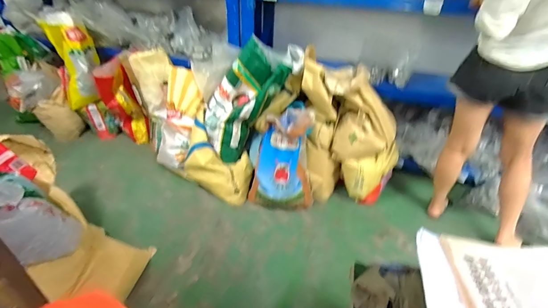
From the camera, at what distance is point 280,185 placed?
4.644 feet

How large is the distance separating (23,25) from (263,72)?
6.409ft

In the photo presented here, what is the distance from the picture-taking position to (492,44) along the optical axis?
3.373 ft

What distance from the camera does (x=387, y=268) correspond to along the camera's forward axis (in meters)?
0.445

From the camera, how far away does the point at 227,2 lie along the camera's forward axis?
1.463 metres

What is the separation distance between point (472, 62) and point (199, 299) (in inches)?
56.92

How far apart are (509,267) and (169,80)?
61.76 inches

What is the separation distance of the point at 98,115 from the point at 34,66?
1.793 feet

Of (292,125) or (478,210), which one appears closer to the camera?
(292,125)

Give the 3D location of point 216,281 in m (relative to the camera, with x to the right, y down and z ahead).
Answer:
(-0.251, 0.558, 1.234)

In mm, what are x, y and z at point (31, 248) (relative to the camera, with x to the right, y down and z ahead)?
(-753, 294, 873)

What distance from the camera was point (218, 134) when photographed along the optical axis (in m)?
1.527

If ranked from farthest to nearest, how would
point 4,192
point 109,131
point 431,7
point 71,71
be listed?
point 109,131, point 71,71, point 431,7, point 4,192

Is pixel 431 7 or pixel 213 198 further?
pixel 213 198

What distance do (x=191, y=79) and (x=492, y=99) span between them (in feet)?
4.518

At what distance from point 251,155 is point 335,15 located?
3.225 ft

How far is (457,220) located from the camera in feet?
4.894

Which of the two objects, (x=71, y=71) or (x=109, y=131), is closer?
(x=71, y=71)

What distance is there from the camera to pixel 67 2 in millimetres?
1658

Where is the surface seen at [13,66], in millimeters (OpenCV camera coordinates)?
(-1769, -592, 1910)

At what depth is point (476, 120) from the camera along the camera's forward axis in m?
1.189

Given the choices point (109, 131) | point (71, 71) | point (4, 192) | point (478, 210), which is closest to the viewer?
point (4, 192)

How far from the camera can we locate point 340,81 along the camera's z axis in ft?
4.394
